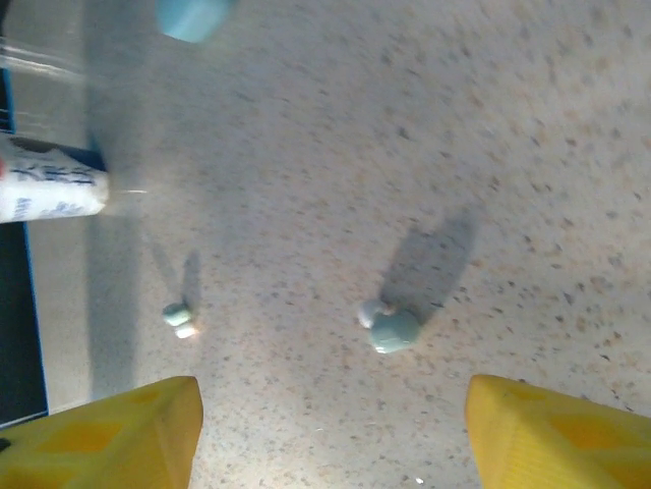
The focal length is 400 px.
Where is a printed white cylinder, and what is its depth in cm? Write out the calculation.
Location: (51, 194)
Opposite edges: (54, 144), (54, 218)
Size in pixels = 218 - 144 = 74 px
True size ~ 6.7 cm
Distance from the camera = focal length * true size / size in pixels = 400 * 6.7 / 74 = 36.2 cm
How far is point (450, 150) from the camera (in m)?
0.144
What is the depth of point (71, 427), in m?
0.070
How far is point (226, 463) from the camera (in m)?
0.269
